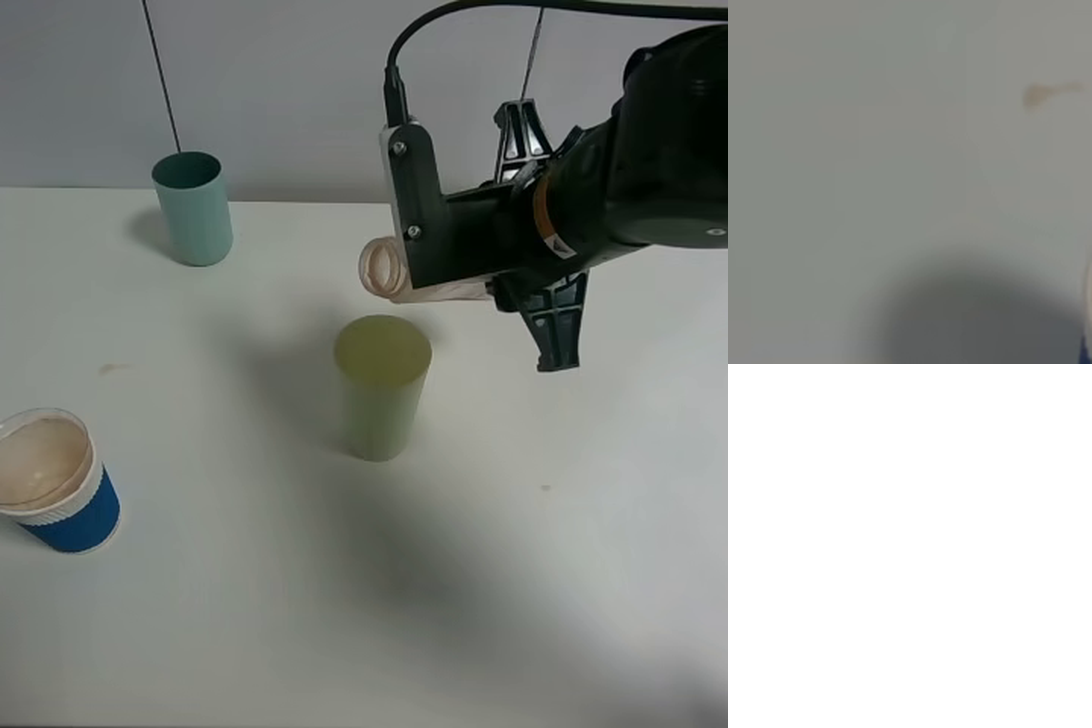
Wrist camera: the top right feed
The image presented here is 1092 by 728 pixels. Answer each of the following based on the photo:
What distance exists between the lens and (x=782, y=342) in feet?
1.175

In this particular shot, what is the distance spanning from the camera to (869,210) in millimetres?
393

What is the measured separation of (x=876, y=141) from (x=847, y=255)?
0.055 metres

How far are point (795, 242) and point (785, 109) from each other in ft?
0.215

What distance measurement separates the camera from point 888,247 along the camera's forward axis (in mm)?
383

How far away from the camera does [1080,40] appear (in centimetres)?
44.3

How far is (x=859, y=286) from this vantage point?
0.373 meters

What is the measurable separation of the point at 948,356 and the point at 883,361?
0.90 inches

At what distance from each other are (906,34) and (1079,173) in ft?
0.327

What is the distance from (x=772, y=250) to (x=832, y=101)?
0.076 meters

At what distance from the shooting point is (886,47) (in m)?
0.440

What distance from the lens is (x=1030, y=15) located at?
1.479ft

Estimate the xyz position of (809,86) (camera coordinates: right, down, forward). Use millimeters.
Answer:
(-42, -40, 428)

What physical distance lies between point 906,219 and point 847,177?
0.030m

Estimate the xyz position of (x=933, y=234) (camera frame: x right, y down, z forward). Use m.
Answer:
(0.009, 0.020, 0.387)

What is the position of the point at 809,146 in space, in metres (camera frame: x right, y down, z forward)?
(-0.041, -0.014, 0.410)

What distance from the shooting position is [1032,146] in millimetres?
412

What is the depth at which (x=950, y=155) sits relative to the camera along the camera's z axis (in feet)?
1.342
